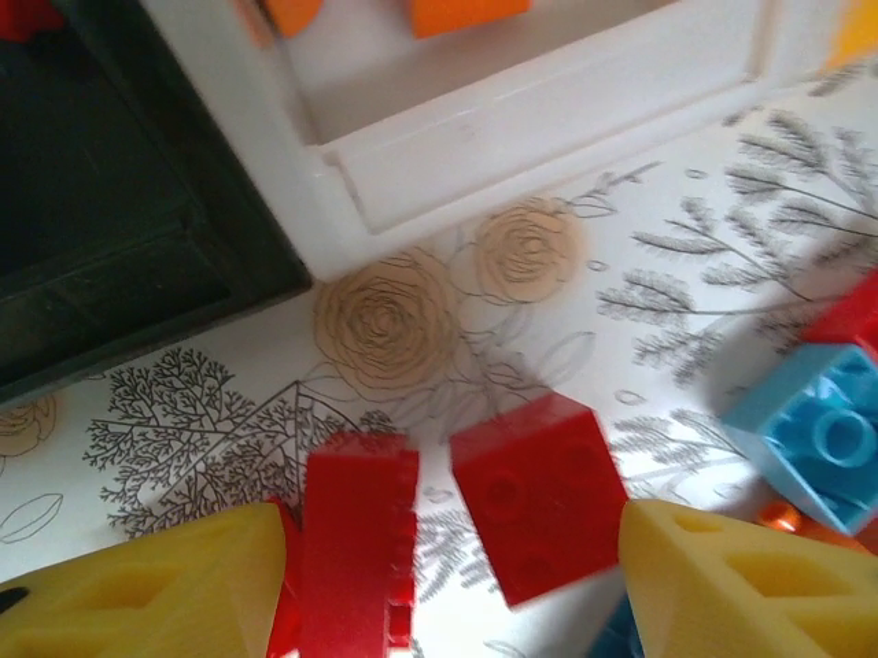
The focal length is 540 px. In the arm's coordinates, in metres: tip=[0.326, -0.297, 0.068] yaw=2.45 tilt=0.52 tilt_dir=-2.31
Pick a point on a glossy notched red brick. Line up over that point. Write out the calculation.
Glossy notched red brick: at (535, 472)
Where the gripper would land: (447, 469)
Gap right in the image ≈ 0.019 m
Gap up in the image ≈ 0.005 m
Image right, in the arm's axes = (cos(yaw), sin(yaw)) = (cos(2.45), sin(2.45)) = (-0.770, 0.638)
Image up, in the arm's axes = (-sin(yaw), cos(yaw)) = (-0.638, -0.770)
Move = gap right × image right + gap up × image up = 0.019 × (-0.770, 0.638) + 0.005 × (-0.638, -0.770) = (-0.018, 0.008) m
Target = tip + move = (0.326, -0.297) + (-0.018, 0.008) = (0.308, -0.289) m
Distance to move = √((-0.018)² + 0.008²) = 0.01970 m
Lined up before moving (within 0.02 m)? 0.01970 < 0.02, so yes
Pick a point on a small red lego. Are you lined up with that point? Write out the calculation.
Small red lego: at (848, 322)
Where the gripper would land: (447, 469)
Gap right in the image ≈ 0.099 m
Gap up in the image ≈ 0.037 m
Image right, in the arm's axes = (cos(yaw), sin(yaw)) = (cos(2.45), sin(2.45)) = (-0.770, 0.638)
Image up, in the arm's axes = (-sin(yaw), cos(yaw)) = (-0.638, -0.770)
Move = gap right × image right + gap up × image up = 0.099 × (-0.770, 0.638) + 0.037 × (-0.638, -0.770) = (-0.100, 0.035) m
Target = tip + move = (0.326, -0.297) + (-0.100, 0.035) = (0.226, -0.262) m
Distance to move = √((-0.100)² + 0.035²) = 0.106 m
Lined up (within 0.02 m)? 0.106 ≥ 0.02, so no
